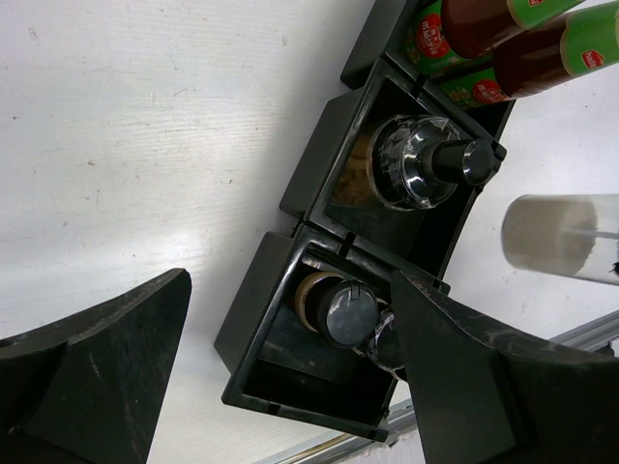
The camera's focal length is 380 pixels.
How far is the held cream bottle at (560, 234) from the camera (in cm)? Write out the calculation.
Physical span ~ 6.1 cm
Endpoints: (560, 195), (560, 275)
Span in pixels = 275 - 195 = 80 px
Depth = focal length * physical span / span in pixels = 380 * 6.1 / 80 = 29.0 cm
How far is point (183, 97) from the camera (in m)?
0.27
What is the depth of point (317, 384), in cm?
32.1
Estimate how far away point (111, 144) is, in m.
0.25
